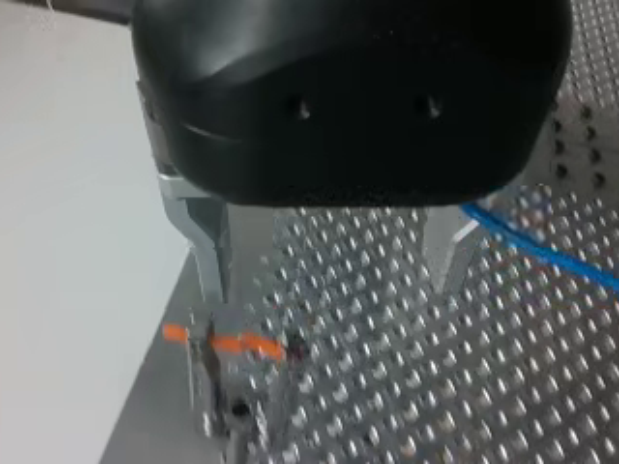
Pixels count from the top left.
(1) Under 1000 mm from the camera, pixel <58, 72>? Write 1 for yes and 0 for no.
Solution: 1
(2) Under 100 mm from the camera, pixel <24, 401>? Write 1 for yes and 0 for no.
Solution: 0
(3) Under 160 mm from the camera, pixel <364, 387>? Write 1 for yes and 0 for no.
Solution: 0
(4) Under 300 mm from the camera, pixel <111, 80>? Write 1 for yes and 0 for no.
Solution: 0
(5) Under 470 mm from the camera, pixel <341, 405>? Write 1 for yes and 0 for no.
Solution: 1
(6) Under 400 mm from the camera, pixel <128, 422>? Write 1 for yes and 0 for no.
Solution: 1
